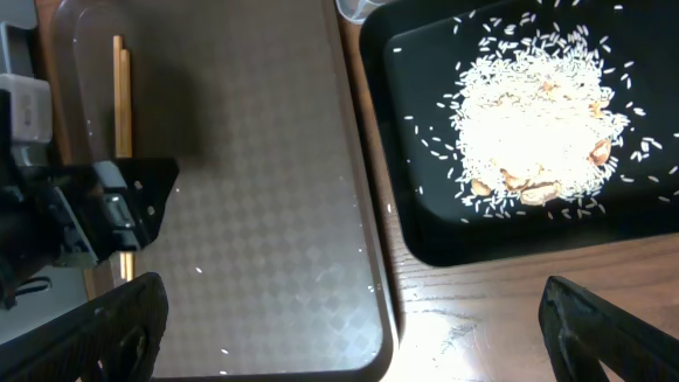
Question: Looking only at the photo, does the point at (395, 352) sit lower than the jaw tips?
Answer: Yes

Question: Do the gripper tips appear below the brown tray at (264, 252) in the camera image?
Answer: Yes

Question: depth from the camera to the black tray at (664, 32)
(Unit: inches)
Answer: 9.8 in

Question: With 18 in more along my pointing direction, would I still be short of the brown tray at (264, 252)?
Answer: No

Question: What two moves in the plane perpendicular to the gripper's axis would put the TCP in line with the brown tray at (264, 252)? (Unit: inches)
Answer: Left by 3.0 in, down by 5.3 in

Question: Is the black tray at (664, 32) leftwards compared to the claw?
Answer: No

